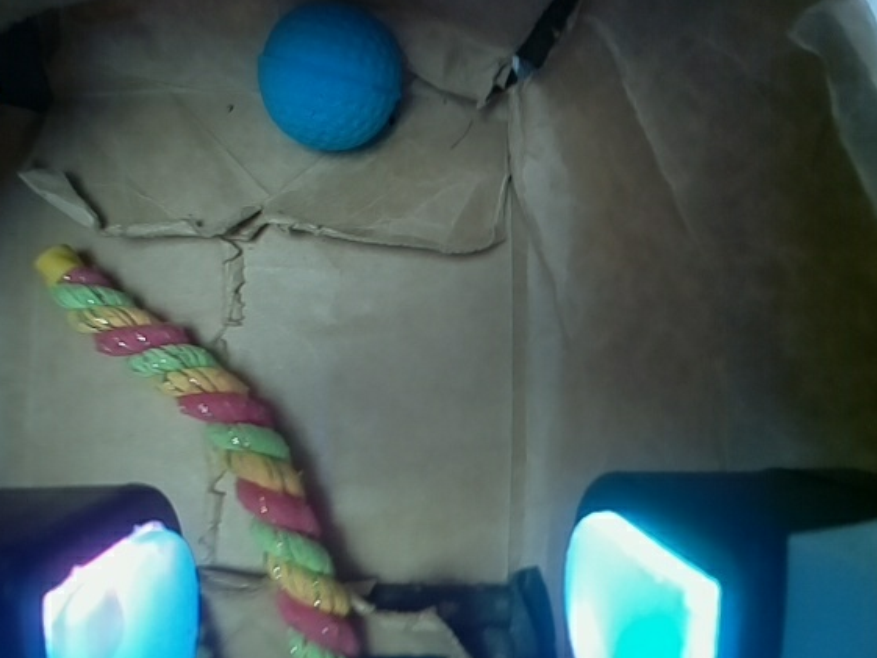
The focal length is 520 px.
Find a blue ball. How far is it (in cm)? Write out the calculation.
Location: (330, 77)
Edge pixels: (266, 43), (396, 108)
Span in pixels = sqrt((396 - 266)^2 + (108 - 43)^2) = 145 px
Real span: about 4.0 cm
Distance = focal length * real span / span in pixels = 520 * 4.0 / 145 = 14.3 cm
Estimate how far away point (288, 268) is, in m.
0.159
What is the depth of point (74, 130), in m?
0.160
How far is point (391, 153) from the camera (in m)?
0.160
